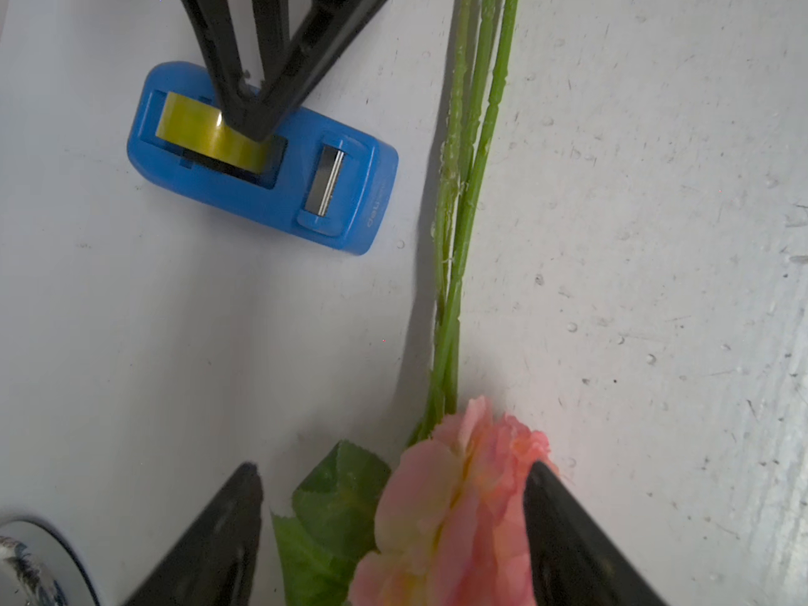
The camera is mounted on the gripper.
Question: Camera-to-blue tape dispenser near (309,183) range in centimetres?
Answer: Roughly 18.5 cm.

Question: The blue tape dispenser - right of the hand or not? (Y/N)
Answer: N

